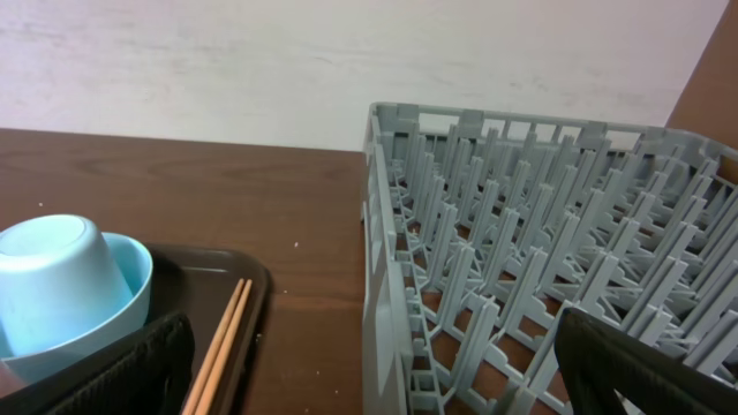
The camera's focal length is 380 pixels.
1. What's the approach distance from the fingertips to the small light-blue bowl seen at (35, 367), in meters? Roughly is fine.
around 0.08 m
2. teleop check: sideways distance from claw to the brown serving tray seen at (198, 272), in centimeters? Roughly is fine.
left: 15 cm
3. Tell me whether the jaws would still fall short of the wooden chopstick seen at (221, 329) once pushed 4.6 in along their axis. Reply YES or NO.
YES
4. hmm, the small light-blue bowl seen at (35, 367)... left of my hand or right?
left
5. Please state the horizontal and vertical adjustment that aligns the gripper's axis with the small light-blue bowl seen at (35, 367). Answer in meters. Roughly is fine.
left: 0.19 m, down: 0.10 m
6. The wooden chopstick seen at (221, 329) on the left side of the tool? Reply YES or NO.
YES
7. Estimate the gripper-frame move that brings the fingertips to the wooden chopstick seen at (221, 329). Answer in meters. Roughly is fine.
left: 0.11 m, down: 0.13 m, forward: 0.15 m
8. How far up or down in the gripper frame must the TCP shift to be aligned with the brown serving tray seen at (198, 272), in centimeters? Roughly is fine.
down: 13 cm
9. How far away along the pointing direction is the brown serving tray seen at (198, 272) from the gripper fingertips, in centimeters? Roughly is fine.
around 21 cm
